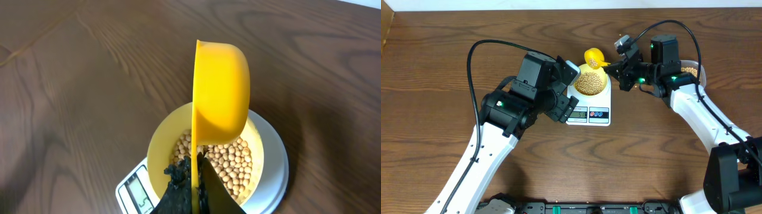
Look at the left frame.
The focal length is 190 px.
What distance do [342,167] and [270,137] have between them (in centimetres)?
8.7

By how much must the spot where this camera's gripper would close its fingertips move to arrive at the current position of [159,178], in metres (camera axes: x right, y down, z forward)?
(-0.031, 0.043, 0.111)

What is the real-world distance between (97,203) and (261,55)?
1.165 feet

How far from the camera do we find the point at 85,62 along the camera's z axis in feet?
1.67

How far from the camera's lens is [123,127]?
0.35m

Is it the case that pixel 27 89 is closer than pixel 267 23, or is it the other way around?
pixel 267 23

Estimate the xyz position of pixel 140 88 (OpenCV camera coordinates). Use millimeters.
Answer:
(-97, -34, 387)

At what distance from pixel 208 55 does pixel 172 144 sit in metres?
0.16

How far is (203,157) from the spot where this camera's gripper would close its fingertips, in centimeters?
1.3

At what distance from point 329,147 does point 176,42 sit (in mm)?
332

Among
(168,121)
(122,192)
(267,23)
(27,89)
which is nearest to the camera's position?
(168,121)

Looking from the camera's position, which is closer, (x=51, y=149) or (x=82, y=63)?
(x=51, y=149)

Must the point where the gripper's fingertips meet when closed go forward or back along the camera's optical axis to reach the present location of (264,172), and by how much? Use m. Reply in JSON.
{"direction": "forward", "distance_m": 0.108}

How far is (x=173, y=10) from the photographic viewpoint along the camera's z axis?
0.49m

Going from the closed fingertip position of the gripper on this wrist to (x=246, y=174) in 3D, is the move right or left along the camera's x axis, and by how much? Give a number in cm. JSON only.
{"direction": "right", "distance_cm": 6.1}

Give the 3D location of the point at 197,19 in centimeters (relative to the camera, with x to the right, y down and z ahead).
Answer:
(2.1, -19.6, 43.5)

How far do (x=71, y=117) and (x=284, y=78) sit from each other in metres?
0.42

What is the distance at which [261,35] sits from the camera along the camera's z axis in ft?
1.14

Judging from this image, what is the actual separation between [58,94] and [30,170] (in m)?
0.18

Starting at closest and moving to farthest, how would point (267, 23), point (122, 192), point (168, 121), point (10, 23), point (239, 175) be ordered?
point (239, 175)
point (168, 121)
point (122, 192)
point (267, 23)
point (10, 23)

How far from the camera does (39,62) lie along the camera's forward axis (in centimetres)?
59.8

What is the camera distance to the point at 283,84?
0.944 ft

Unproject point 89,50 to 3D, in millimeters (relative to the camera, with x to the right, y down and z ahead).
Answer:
(-277, -155, 533)

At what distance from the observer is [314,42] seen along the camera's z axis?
1.004 ft

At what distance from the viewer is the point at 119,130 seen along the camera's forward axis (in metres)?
0.35

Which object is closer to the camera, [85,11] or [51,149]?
[51,149]

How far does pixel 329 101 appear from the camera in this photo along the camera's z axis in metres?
0.25
